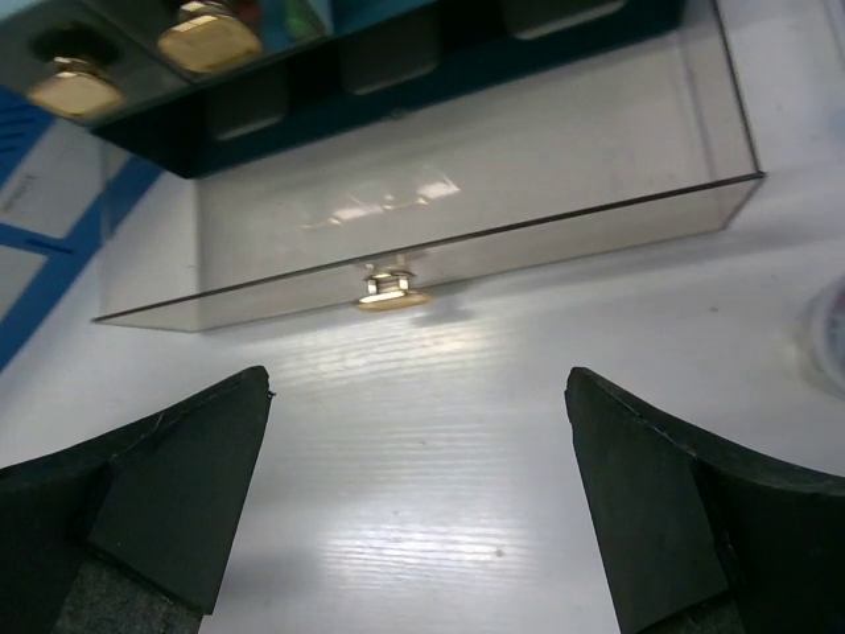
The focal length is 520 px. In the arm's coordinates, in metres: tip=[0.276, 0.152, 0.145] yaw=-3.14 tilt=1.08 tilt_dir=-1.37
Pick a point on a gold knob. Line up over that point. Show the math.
Gold knob: pixel (81, 91)
Where the gripper would land: (517, 389)
Error right in the image ≈ -0.172 m
Error up in the image ≈ 0.135 m
Image right, in the arm's axes = (cos(yaw), sin(yaw)) = (cos(-3.14), sin(-3.14)) = (-1.000, -0.002)
Image up, in the arm's axes = (-sin(yaw), cos(yaw)) = (0.002, -1.000)
Move = error right × image right + error up × image up = -0.172 × (-1.000, -0.002) + 0.135 × (0.002, -1.000) = (0.172, -0.135) m
Target = tip + move = (0.276, 0.152) + (0.172, -0.135) = (0.448, 0.017) m
Distance to move = √(0.172² + (-0.135)²) = 0.219 m
Lined up already (within 0.02 m)? 0.219 ≥ 0.02, so no
